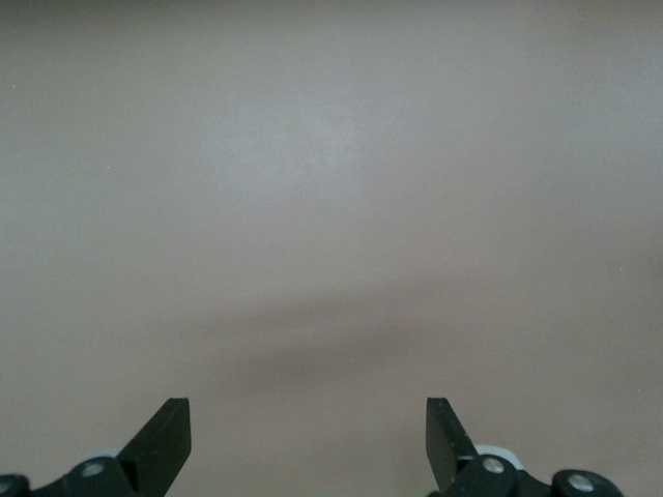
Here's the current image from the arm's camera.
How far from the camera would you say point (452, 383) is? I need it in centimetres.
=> 67.5 cm
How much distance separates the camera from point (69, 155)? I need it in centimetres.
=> 59.3 cm
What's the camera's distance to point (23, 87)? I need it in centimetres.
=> 57.7 cm
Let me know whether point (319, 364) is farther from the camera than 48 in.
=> no
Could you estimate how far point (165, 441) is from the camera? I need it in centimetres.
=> 13.0 cm
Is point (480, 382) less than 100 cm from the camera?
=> yes
